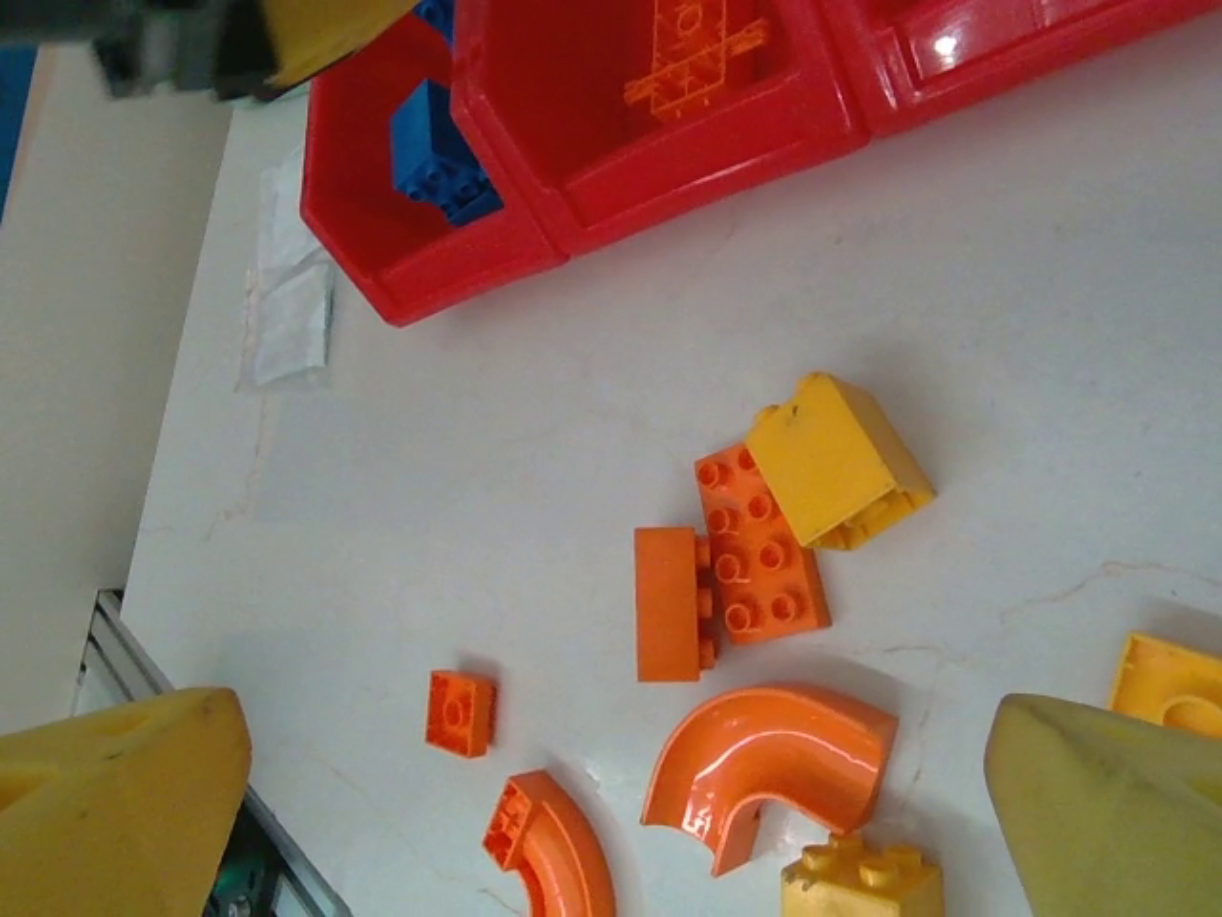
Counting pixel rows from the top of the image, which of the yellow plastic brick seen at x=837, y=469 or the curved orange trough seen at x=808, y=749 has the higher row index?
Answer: The curved orange trough.
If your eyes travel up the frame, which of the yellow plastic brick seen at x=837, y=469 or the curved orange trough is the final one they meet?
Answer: The yellow plastic brick.
